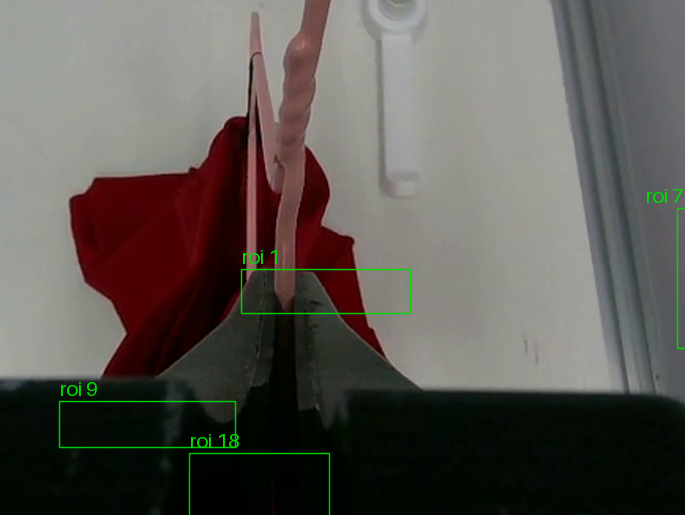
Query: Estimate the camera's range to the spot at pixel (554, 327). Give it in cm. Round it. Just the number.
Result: 58
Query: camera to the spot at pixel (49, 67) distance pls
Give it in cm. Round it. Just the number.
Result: 59
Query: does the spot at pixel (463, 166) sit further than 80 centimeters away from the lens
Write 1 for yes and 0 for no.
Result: 0
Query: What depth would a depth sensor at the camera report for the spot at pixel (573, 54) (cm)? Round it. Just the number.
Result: 65
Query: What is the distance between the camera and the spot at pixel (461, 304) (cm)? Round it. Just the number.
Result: 58
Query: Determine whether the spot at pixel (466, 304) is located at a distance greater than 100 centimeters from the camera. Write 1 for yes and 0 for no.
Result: 0
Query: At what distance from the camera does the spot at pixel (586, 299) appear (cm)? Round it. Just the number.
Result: 59
